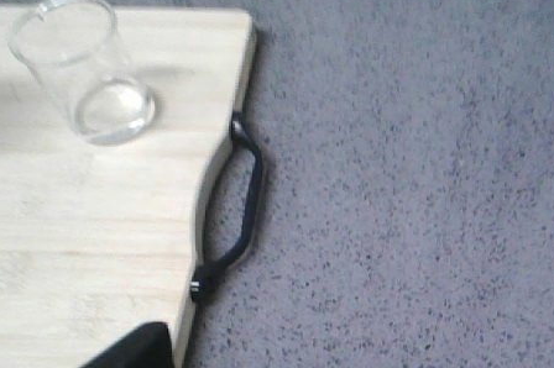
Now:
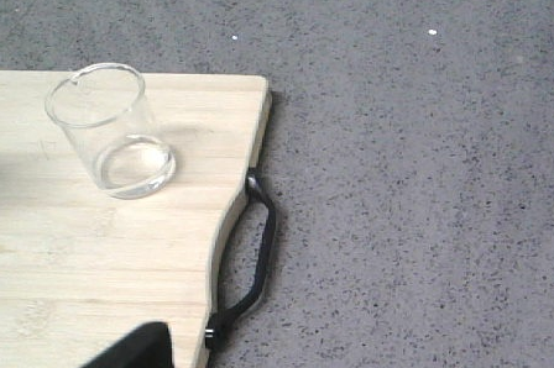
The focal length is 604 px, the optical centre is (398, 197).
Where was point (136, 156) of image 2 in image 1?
[112, 98]
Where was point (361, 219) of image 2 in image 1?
[353, 167]
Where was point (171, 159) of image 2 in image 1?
[150, 103]
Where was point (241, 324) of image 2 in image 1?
[229, 276]
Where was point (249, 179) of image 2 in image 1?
[234, 124]
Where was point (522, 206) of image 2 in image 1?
[522, 154]
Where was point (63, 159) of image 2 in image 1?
[35, 102]
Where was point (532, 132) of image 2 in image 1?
[533, 74]
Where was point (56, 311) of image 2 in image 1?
[33, 264]
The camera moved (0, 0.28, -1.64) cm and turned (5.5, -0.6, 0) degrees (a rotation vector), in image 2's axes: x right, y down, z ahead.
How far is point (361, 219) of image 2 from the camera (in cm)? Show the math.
Match in image 1: (353, 167)
Lens distortion: small
Corrected for the turn = (353, 167) rotated by (-5.5, 0.6, 0) degrees = (359, 225)
Parallax in y = 225 − 219 = 6 px, too small to triangulate
Depth ≈ 35.7 cm
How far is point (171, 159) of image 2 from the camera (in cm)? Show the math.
Match in image 1: (150, 103)
Lens distortion: small
Corrected for the turn = (150, 103) rotated by (-5.5, 0.6, 0) degrees = (160, 162)
Parallax in x = 160 − 171 = -11 px
Pixels from centre = 160 − 398 = -238 px
Depth = (focal length × move right − pixels from centre × move ahead) / parallax = (604 × 0 − (-238) × (-1.64)) / (-11) = (0 − 390.32) / (-11) = -390.32 / (-11) = 35.5 cm
